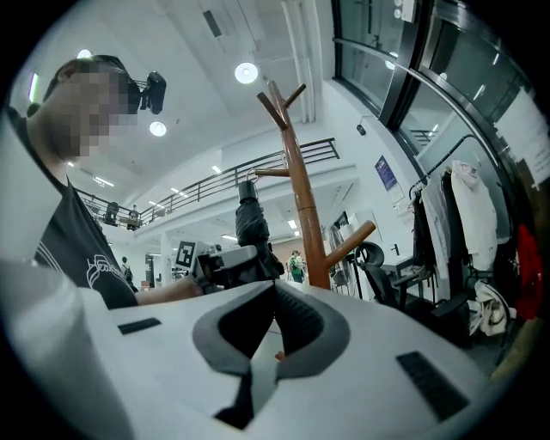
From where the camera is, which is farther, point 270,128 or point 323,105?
point 270,128

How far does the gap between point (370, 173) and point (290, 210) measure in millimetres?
2461

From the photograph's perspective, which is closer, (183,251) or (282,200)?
(183,251)

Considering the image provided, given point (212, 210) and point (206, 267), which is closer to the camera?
point (206, 267)

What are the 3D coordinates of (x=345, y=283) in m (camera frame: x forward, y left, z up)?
(2.831, -1.756, -1.643)

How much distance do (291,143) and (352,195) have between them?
10.118ft

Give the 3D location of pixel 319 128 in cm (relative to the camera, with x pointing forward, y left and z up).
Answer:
(308.6, -122.5, 247.3)

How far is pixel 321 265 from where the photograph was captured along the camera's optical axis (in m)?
0.172

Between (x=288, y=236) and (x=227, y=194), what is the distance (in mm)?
3543

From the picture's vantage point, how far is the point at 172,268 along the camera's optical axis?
2.996 metres

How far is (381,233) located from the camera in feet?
6.143

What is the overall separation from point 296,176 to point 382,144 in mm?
2018

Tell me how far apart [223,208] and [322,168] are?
2.279m

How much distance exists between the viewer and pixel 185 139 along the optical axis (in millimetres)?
3479

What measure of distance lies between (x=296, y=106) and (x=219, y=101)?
7.272ft

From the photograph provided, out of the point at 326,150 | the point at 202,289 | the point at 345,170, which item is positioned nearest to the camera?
the point at 202,289

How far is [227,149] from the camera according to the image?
3.705 m

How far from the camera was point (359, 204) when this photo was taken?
99.55 inches

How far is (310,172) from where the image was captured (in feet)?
8.036

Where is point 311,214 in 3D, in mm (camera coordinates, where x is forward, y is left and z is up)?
(196, -56, 5)

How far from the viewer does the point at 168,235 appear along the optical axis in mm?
3266

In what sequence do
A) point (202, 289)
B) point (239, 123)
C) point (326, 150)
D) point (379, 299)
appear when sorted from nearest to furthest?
point (202, 289)
point (379, 299)
point (326, 150)
point (239, 123)

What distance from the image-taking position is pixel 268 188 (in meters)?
2.652
